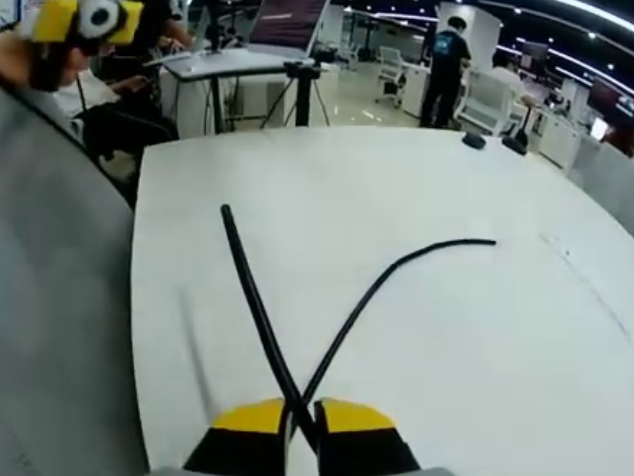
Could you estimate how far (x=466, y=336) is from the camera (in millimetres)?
242

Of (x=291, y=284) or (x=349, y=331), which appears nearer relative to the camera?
(x=349, y=331)

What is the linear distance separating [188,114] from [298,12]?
1.174 m

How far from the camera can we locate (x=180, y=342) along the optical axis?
0.690ft

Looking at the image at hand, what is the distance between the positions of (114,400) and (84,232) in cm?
16.6

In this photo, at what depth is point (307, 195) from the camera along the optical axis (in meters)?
0.402

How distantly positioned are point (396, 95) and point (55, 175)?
14.623 ft

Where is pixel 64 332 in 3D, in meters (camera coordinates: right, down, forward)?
(-0.190, 0.066, 0.161)

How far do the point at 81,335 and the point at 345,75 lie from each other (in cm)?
549.3

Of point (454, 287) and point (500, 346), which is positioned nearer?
point (500, 346)

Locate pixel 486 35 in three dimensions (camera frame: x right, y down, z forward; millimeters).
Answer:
(3220, -3943, 4179)

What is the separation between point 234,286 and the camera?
0.263 meters

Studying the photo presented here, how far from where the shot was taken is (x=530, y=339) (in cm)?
24.3

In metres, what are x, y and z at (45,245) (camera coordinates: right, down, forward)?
(-0.224, 0.000, 0.177)

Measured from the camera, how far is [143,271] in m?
0.263

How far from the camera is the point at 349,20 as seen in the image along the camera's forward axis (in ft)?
15.461

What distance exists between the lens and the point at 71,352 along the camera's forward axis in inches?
6.23

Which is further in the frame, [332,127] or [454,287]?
[332,127]

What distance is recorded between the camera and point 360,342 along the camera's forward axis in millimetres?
231

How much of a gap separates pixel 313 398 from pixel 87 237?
0.847 ft

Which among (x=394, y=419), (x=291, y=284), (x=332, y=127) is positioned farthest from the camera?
(x=332, y=127)

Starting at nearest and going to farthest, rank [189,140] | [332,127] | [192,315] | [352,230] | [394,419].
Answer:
[394,419] → [192,315] → [352,230] → [189,140] → [332,127]

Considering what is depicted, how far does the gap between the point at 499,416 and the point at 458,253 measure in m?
0.203
